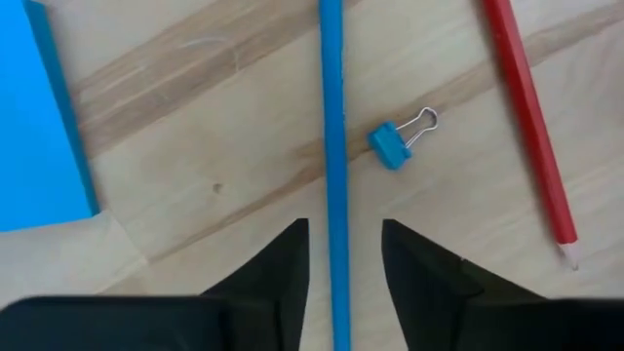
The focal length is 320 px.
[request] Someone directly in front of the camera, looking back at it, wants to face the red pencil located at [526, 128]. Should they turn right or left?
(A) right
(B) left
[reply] (B)
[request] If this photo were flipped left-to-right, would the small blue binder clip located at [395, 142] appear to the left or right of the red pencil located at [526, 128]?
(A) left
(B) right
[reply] (B)
